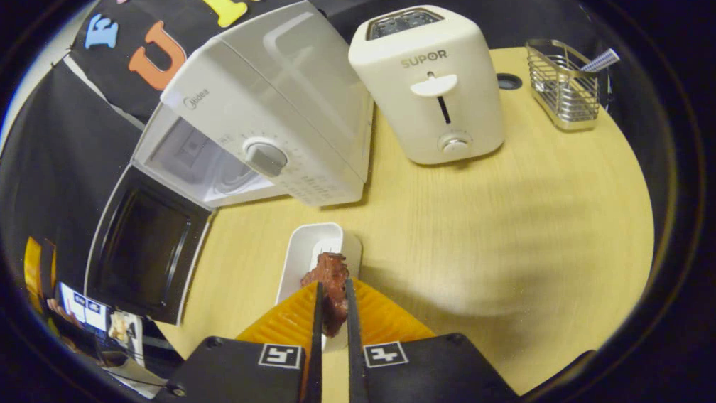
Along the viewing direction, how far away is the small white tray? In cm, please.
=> Its depth is about 25 centimeters.
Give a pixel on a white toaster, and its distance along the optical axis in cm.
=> (430, 82), 15 centimeters
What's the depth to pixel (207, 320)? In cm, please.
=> 31 centimeters or so.
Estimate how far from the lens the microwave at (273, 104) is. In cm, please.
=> The depth is 15 centimeters.
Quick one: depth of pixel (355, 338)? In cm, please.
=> 8 centimeters or so.
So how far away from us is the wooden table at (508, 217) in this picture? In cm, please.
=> It's 19 centimeters away.
